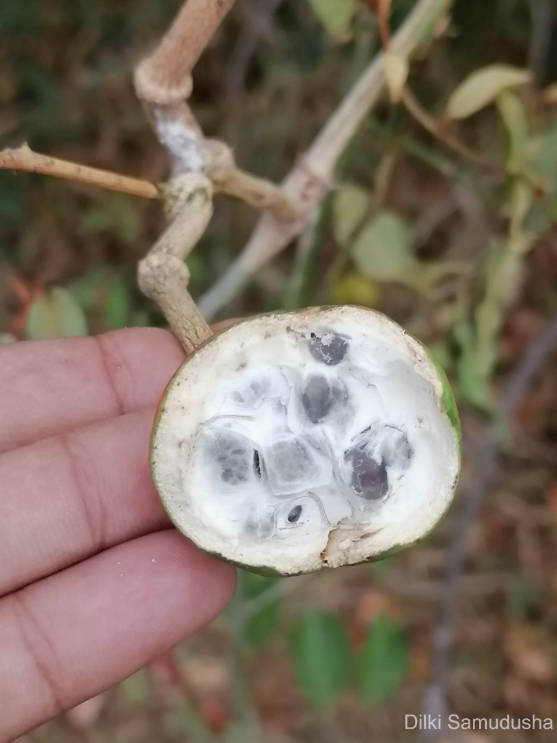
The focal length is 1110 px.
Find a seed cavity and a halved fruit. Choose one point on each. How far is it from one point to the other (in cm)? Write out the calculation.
Seed cavity: at (367, 473), depth ≈ 15.4 cm
Halved fruit: at (307, 442), depth ≈ 15.7 cm
Gap across the image ≈ 0.9 cm
Depth gap = 15.7 − 15.4 = 0.3 cm
Straight-line distance = √(gap across the image² + depth gap²) = √(0.9² + 0.3²) = 0.9 cm
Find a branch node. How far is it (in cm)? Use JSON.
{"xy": [158, 89], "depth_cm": 15.7}
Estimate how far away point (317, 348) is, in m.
0.15
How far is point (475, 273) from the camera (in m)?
0.20
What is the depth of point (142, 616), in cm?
16.4
